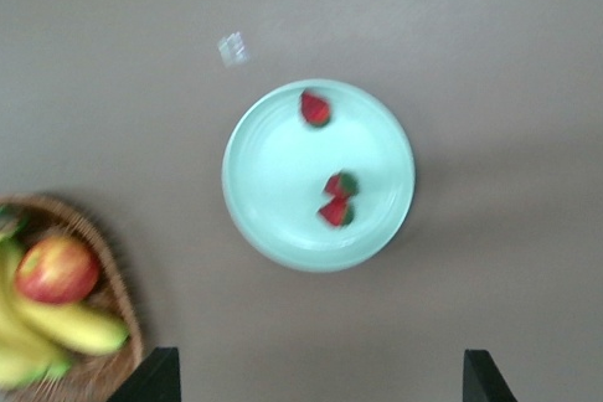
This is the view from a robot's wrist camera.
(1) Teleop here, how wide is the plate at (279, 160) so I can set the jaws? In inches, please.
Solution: ~7.8 inches
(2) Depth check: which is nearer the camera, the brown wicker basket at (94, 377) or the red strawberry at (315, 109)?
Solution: The red strawberry
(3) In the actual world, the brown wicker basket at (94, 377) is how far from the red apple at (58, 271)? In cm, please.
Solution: ~17.0 centimeters
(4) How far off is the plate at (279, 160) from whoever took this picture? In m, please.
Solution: ~0.514 meters
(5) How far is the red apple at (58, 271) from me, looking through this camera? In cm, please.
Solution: ~49.5 centimeters
